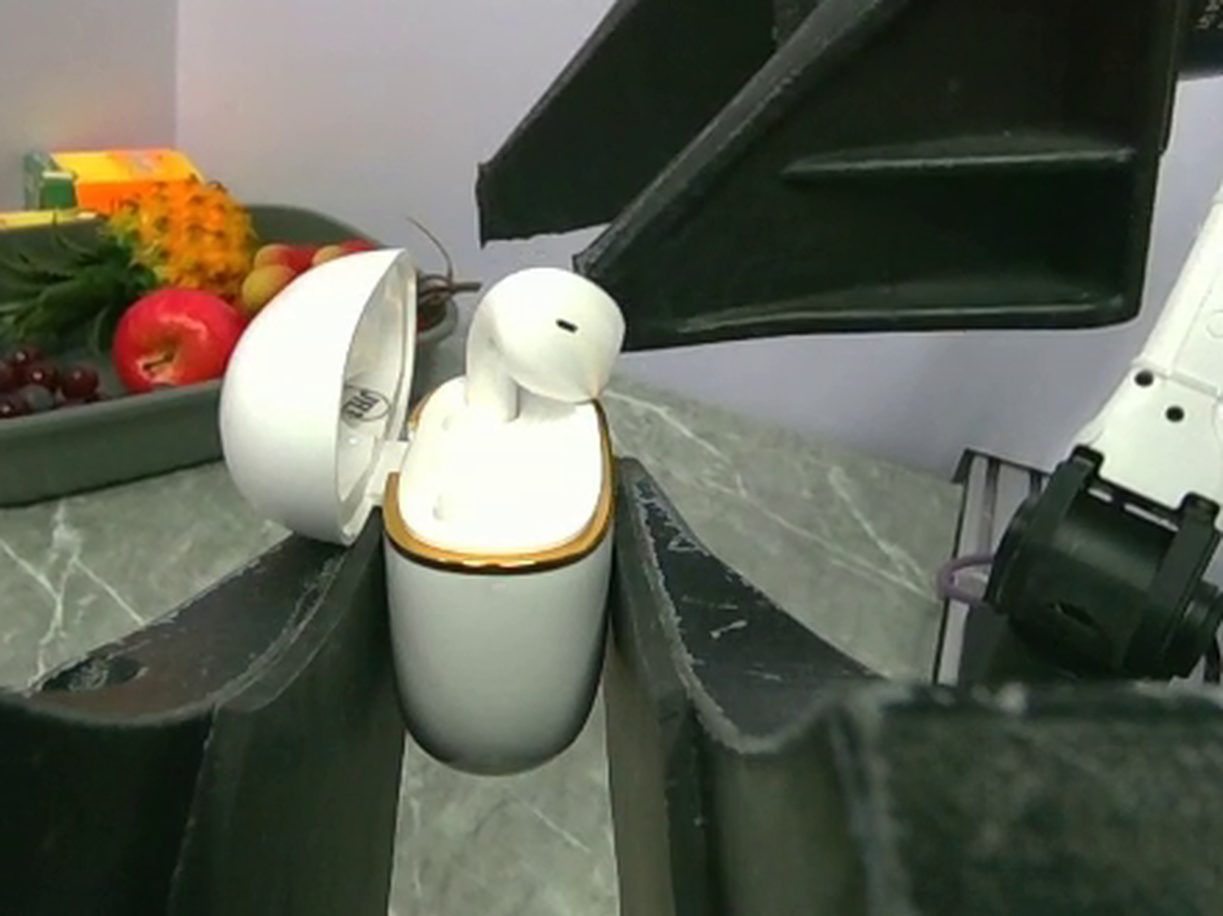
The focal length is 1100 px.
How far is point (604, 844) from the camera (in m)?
0.443
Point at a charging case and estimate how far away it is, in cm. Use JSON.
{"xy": [492, 576], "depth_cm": 9.6}
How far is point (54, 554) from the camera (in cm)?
54.8
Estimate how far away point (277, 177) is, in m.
0.944
